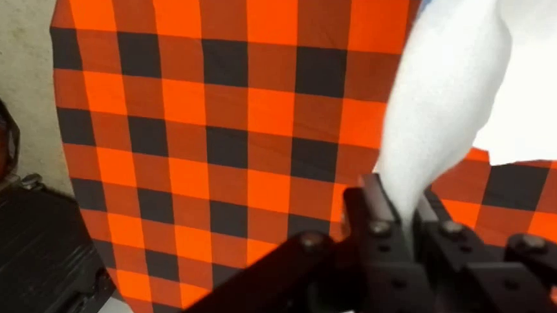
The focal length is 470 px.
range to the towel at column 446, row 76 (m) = 0.140
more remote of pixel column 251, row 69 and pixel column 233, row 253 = pixel column 233, row 253
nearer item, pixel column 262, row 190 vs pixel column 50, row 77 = pixel column 262, row 190
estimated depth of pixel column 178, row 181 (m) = 0.485
